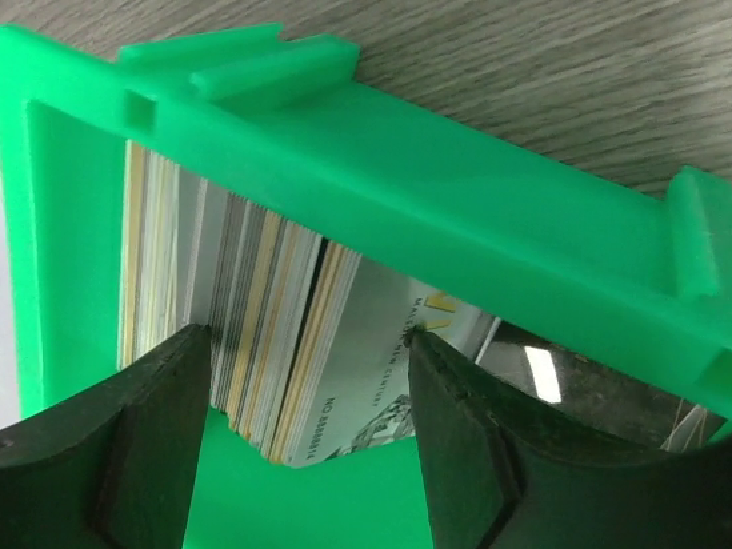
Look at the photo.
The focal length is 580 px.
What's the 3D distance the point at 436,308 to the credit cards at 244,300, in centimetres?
It's about 4.4 centimetres.
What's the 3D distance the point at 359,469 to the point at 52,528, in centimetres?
It's about 11.8 centimetres.
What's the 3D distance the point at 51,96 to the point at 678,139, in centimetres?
It's about 12.7 centimetres.
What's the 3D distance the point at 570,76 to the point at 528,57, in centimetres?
It's about 1.0 centimetres.
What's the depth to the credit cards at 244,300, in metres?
Roughly 0.128 metres.
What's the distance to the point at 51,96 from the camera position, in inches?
Roughly 3.5 inches.
